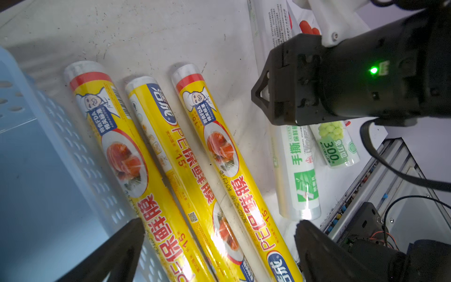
Query: Along the approach direction, how far is the blue basket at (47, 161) past the fingertips?
[a] 14.9 cm
[b] 8.0 cm
Result: [b] 8.0 cm
Query: Should the end effector go left or right so it's aligned with the blue basket?
[a] right
[b] left
Result: [b] left
